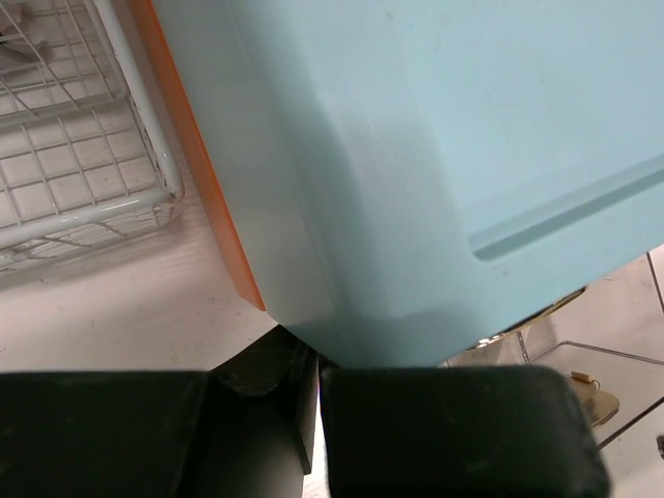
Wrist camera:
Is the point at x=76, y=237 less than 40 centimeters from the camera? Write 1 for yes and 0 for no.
1

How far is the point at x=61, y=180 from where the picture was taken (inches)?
6.3 inches

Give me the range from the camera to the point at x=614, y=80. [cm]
5.5 centimeters

